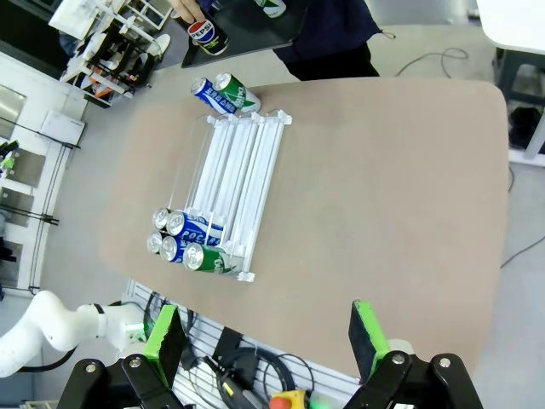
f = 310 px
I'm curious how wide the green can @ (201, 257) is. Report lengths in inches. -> 2 inches
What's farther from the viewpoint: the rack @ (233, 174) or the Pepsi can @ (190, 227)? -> the rack
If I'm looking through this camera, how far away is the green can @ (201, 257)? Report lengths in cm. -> 55 centimeters
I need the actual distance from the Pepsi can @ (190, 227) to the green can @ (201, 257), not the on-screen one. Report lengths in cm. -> 9 centimeters
